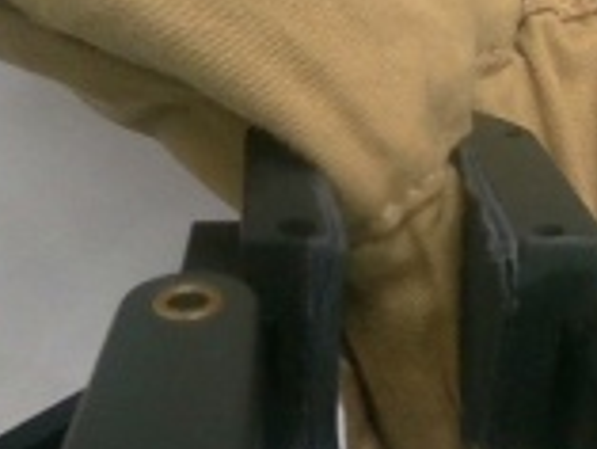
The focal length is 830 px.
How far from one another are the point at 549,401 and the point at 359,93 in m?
0.038

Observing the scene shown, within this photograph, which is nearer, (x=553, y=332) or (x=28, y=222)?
(x=553, y=332)

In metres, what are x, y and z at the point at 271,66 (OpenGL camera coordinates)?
(-0.003, 0.016, -0.086)

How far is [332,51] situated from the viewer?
89mm

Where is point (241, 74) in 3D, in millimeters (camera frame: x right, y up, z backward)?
(-6, 15, -85)

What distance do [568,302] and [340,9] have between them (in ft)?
0.128

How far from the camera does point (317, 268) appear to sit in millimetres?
80

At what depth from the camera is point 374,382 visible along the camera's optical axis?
0.096 meters

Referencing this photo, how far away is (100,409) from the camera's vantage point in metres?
0.062

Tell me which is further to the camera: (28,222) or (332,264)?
(28,222)

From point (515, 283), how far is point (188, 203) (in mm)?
165

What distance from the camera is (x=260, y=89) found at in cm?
8.6

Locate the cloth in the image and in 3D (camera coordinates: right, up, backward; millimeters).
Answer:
(397, 260), at (12, -4, -96)

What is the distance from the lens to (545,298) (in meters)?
0.080

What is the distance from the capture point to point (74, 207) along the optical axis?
23.3 centimetres

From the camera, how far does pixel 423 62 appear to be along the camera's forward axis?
95 mm

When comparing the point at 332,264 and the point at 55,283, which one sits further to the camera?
the point at 55,283
